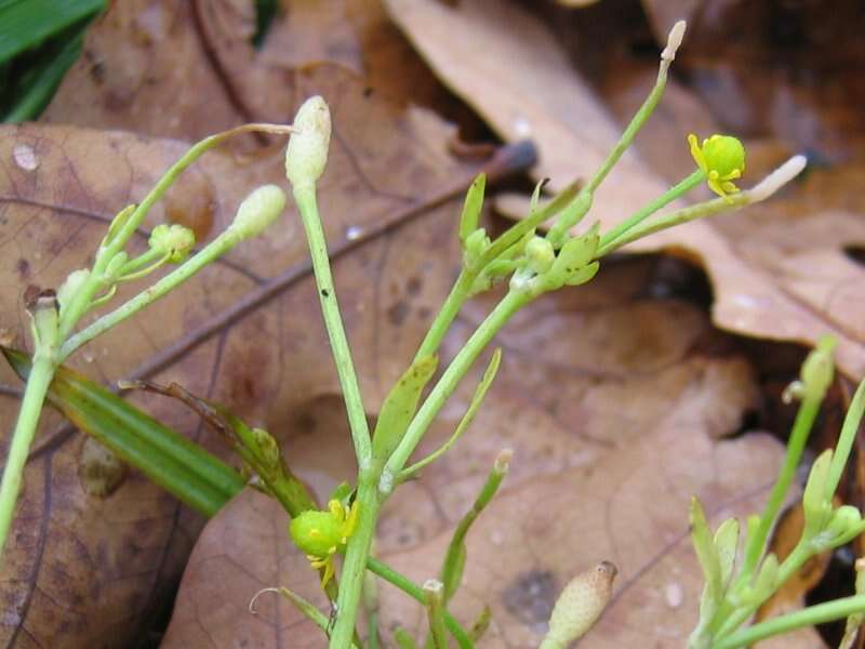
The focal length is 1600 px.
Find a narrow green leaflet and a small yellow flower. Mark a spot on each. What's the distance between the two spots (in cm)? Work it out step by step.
Narrow green leaflet: pixel (400, 408), depth ≈ 14.3 cm
Small yellow flower: pixel (323, 534), depth ≈ 13.8 cm
Difference in the image plane ≈ 1.2 cm
Depth difference = 14.3 − 13.8 = 0.5 cm
Distance = √(difference in the image plane² + depth difference²) = √(1.2² + 0.5²) = 1.3 cm
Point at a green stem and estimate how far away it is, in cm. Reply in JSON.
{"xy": [333, 321], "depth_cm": 14.8}
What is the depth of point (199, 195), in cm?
19.0
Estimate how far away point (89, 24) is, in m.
0.199
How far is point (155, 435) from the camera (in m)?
0.165
